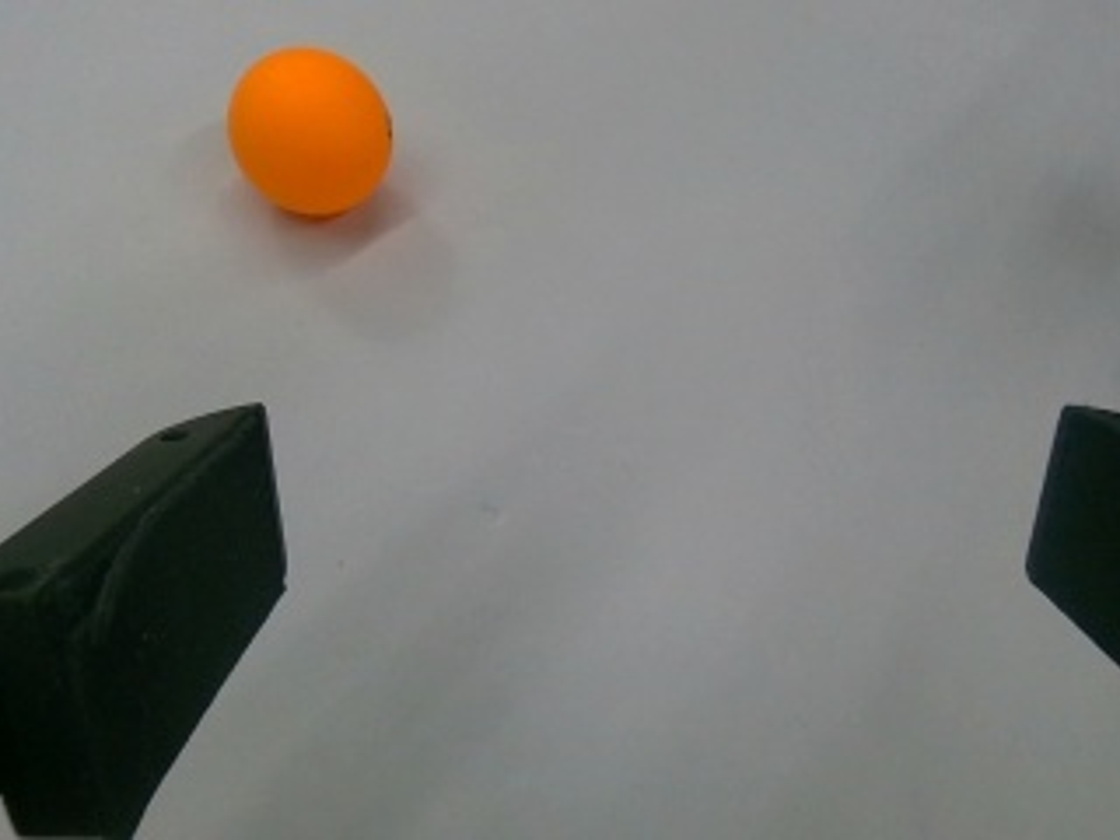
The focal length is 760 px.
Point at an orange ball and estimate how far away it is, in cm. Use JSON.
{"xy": [309, 113], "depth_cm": 18.2}
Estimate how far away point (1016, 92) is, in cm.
29.5
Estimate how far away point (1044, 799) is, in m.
0.169
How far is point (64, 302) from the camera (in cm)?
18.3
